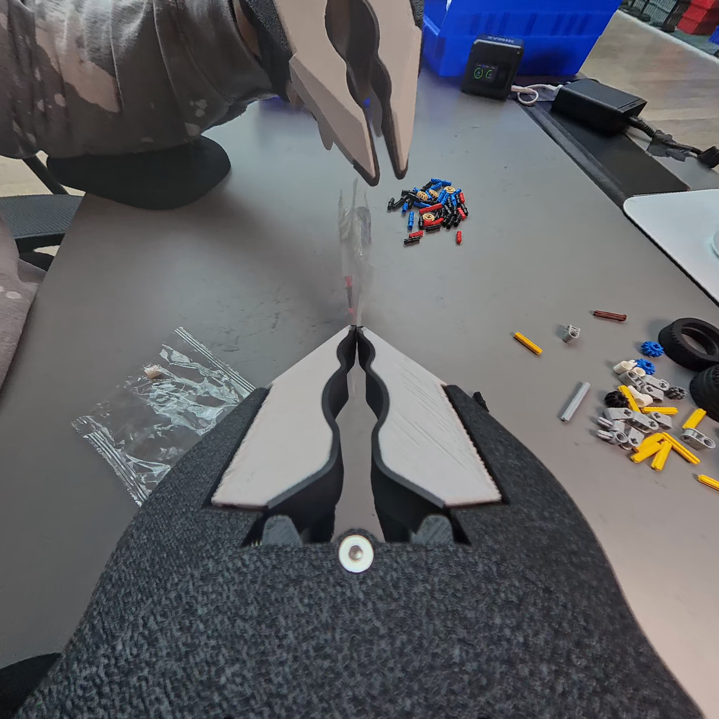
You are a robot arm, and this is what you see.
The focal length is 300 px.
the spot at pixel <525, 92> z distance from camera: 47.6 centimetres
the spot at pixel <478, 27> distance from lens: 46.5 centimetres
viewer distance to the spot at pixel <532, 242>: 30.6 centimetres
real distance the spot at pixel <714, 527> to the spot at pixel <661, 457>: 4.3 centimetres
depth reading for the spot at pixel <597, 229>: 32.1 centimetres
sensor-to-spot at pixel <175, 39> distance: 22.6 centimetres
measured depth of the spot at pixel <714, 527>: 17.9 centimetres
